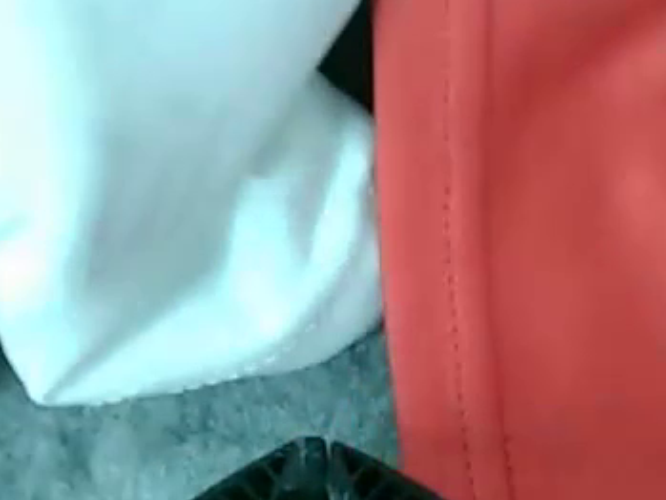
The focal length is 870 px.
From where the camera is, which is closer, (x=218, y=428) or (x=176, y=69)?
(x=176, y=69)

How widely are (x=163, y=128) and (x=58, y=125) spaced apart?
0.039 ft

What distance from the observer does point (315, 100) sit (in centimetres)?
12.2

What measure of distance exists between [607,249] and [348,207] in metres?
0.041

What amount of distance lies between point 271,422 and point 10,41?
7.7 cm

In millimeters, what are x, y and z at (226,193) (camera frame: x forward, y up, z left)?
(110, 7, 13)

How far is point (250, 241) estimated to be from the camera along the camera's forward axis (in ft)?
0.383

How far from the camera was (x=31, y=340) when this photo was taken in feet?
0.367

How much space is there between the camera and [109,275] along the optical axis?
104 millimetres

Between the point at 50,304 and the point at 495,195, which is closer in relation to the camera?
the point at 50,304

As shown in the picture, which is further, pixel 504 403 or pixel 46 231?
pixel 504 403

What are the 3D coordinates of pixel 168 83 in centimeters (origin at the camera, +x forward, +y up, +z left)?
(9.7, 1.8, 1.8)

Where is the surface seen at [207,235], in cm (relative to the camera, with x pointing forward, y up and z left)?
(11.3, 0.2, 1.6)

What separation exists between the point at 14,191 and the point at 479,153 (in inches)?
2.55

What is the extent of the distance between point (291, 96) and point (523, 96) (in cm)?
3.7

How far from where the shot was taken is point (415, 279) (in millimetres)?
128

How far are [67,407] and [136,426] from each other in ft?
0.040

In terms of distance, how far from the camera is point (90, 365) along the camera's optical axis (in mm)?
118

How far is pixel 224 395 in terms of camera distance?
14.5 centimetres

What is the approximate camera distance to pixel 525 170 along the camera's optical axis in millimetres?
131

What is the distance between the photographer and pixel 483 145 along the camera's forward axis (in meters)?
0.129
